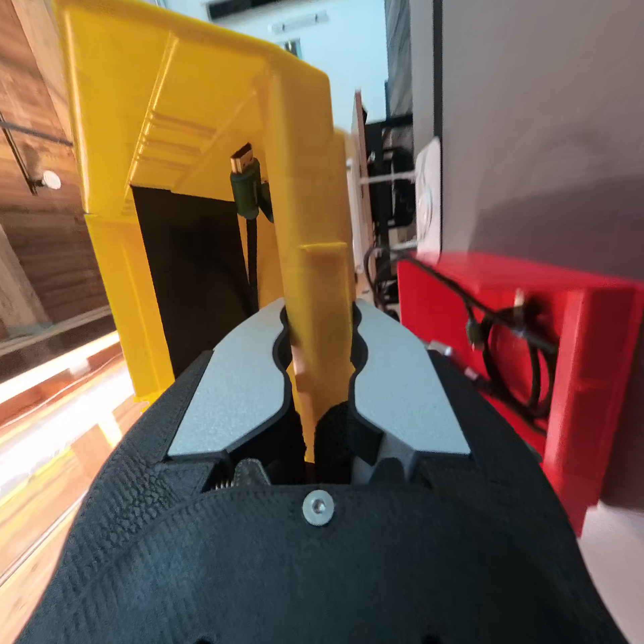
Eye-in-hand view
Given the point at (96, 334) and the point at (548, 439), the farther one from the lens is the point at (96, 334).
Between the point at (523, 64) and the point at (621, 307), the lens is nearest to the point at (621, 307).
In camera coordinates, the point at (20, 0) has a depth of 231.5 centimeters.
Looking at the point at (529, 87) and the point at (67, 175), the camera sits closer to the point at (529, 87).
The actual distance between the point at (20, 0) and the point at (96, 334) is close to 296.7 centimeters.
